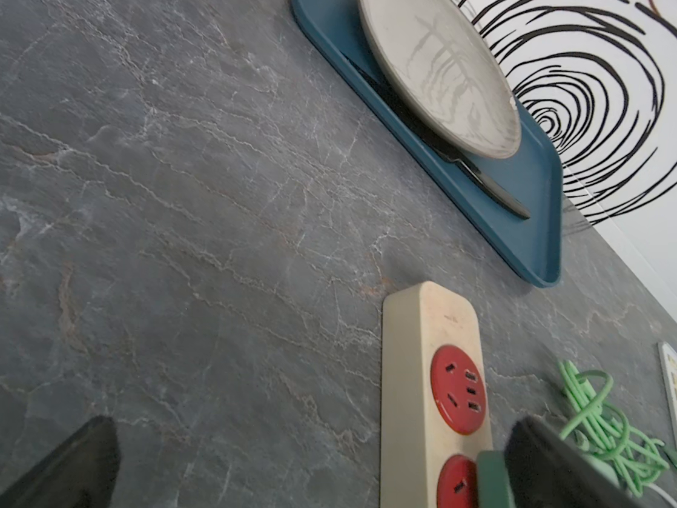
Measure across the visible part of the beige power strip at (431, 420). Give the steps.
Real size ≈ 5.1 cm
Endpoints: (381, 420), (489, 421)
Apparent size = √((489 - 381)² + (421 - 420)²) = 108 px
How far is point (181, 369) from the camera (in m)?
0.15
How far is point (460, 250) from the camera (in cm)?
29.6
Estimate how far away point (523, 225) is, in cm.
36.2
